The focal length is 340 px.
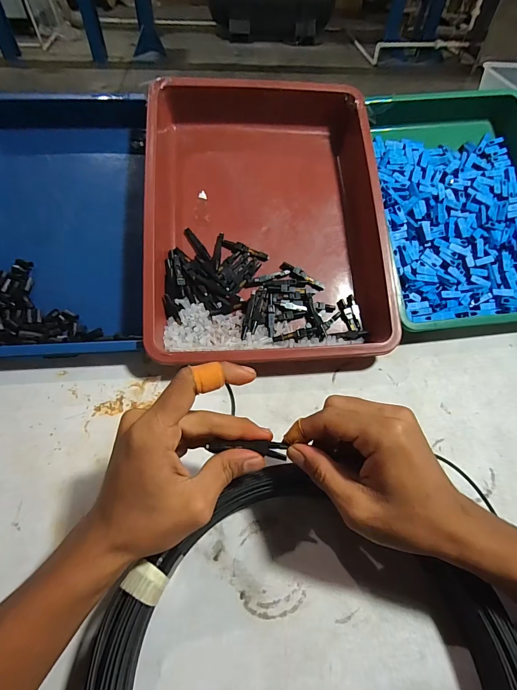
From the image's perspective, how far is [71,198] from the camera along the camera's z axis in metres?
0.423

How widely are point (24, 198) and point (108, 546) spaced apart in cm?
40.8

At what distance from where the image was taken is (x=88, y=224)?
0.420 meters

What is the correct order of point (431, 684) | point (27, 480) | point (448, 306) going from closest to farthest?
point (431, 684)
point (27, 480)
point (448, 306)

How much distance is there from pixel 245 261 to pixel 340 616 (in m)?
0.348

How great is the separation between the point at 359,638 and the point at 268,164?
0.491 metres

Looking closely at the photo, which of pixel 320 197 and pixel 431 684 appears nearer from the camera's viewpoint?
pixel 431 684

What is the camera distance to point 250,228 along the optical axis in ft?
1.404

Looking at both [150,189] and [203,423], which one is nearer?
[203,423]

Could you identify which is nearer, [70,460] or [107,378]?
[70,460]

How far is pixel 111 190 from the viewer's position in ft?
1.433

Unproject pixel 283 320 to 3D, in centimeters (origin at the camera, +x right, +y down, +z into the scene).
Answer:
(2.9, -2.8, 40.0)

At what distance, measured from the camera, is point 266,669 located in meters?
0.232

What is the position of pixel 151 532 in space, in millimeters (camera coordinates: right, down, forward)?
(-64, 112, 205)

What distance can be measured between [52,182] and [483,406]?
560 millimetres

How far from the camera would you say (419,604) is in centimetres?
25.8

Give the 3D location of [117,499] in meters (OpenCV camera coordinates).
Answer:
(-0.084, 0.092, 0.205)

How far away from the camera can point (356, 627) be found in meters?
0.247

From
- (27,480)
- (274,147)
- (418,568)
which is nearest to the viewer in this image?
(418,568)

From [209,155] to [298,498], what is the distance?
418 mm

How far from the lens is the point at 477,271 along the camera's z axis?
0.433 m

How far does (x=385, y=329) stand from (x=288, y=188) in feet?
0.733

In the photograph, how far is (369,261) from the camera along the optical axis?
402mm
